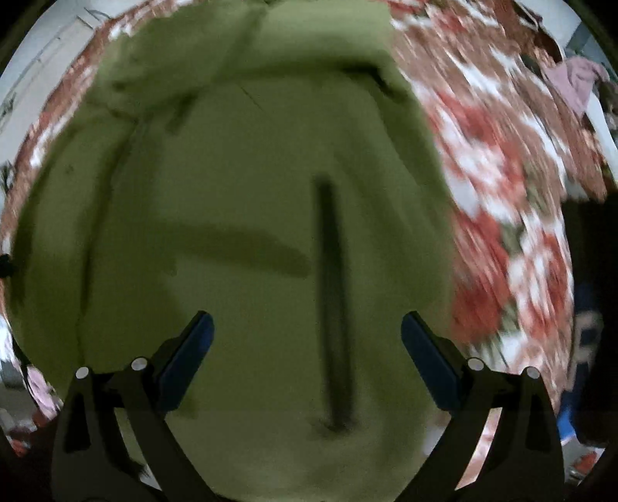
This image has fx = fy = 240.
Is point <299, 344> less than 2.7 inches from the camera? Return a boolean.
False
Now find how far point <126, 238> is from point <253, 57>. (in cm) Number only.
25.8
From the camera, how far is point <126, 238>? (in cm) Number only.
17.2
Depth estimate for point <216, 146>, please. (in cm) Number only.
19.0
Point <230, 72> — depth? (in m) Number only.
0.216
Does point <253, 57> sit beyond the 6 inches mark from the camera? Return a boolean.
True
